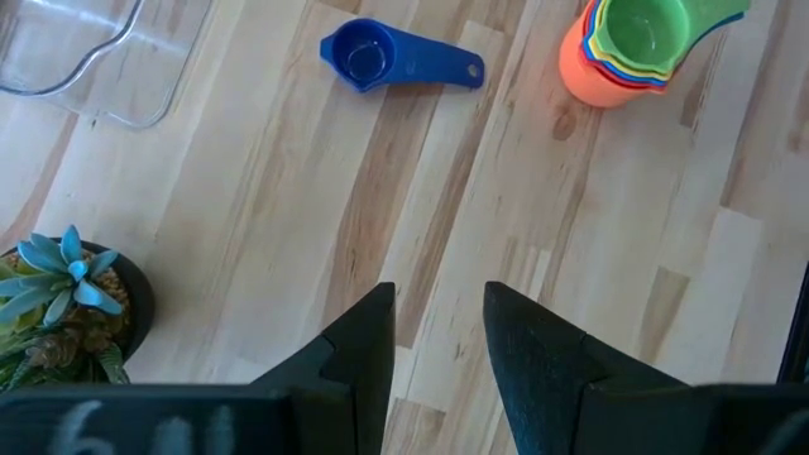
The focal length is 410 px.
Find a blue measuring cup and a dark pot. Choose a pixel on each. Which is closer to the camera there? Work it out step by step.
Blue measuring cup: at (377, 56), depth ≈ 33.6 cm
Dark pot: at (133, 278), depth ≈ 27.9 cm
Comparison: 27.9 < 33.6
Closer to the camera: dark pot
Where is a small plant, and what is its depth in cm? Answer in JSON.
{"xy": [60, 311], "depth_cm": 22.3}
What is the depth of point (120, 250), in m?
0.321
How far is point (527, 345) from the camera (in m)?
0.077
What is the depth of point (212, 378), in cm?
32.2
